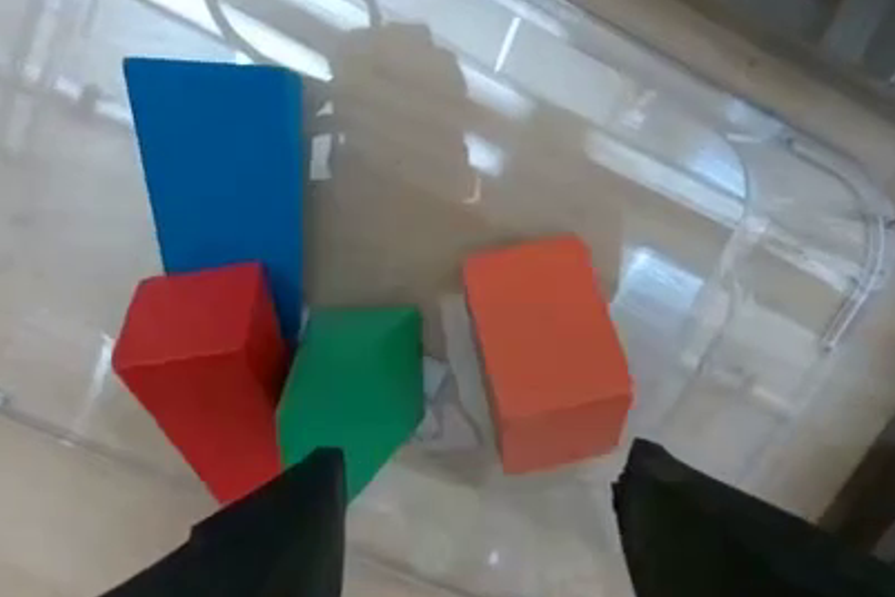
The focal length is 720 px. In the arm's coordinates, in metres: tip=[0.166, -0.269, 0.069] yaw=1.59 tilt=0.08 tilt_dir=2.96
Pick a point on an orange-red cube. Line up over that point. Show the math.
Orange-red cube: pixel (551, 346)
Spot straight below the gripper: (452, 340)
Error right in the image ≈ 0.018 m
Error up in the image ≈ 0.007 m
Image right, in the arm's axes = (cos(yaw), sin(yaw)) = (cos(1.59), sin(1.59)) = (-0.019, 1.000)
Image up, in the arm's axes = (-sin(yaw), cos(yaw)) = (-1.000, -0.019)
Move = error right × image right + error up × image up = 0.018 × (-0.019, 1.000) + 0.007 × (-1.000, -0.019) = (-0.007, 0.018) m
Target = tip + move = (0.166, -0.269) + (-0.007, 0.018) = (0.159, -0.251) m
Distance to move = √((-0.007)² + 0.018²) = 0.019 m
Lined up to begin with (within 0.02 m)? 0.019 < 0.02, so yes
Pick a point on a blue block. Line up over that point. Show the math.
Blue block: pixel (214, 110)
Spot straight below the gripper: (452, 340)
Error right in the image ≈ -0.049 m
Error up in the image ≈ 0.055 m
Image right, in the arm's axes = (cos(yaw), sin(yaw)) = (cos(1.59), sin(1.59)) = (-0.019, 1.000)
Image up, in the arm's axes = (-sin(yaw), cos(yaw)) = (-1.000, -0.019)
Move = error right × image right + error up × image up = -0.049 × (-0.019, 1.000) + 0.055 × (-1.000, -0.019) = (-0.054, -0.050) m
Target = tip + move = (0.166, -0.269) + (-0.054, -0.050) = (0.112, -0.319) m
Distance to move = √((-0.054)² + (-0.050)²) = 0.074 m
Lined up to begin with (within 0.02 m)? 0.074 ≥ 0.02, so no
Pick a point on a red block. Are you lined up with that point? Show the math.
Red block: pixel (199, 355)
Spot straight below the gripper: (452, 340)
Error right in the image ≈ -0.052 m
Error up in the image ≈ 0.009 m (measured in the arm's xy plane; from this camera angle, the point appears below the landing spot)
Image right, in the arm's axes = (cos(yaw), sin(yaw)) = (cos(1.59), sin(1.59)) = (-0.019, 1.000)
Image up, in the arm's axes = (-sin(yaw), cos(yaw)) = (-1.000, -0.019)
Move = error right × image right + error up × image up = -0.052 × (-0.019, 1.000) + 0.009 × (-1.000, -0.019) = (-0.008, -0.052) m
Target = tip + move = (0.166, -0.269) + (-0.008, -0.052) = (0.158, -0.321) m
Distance to move = √((-0.008)² + (-0.052)²) = 0.053 m
Lined up (within 0.02 m)? 0.053 ≥ 0.02, so no
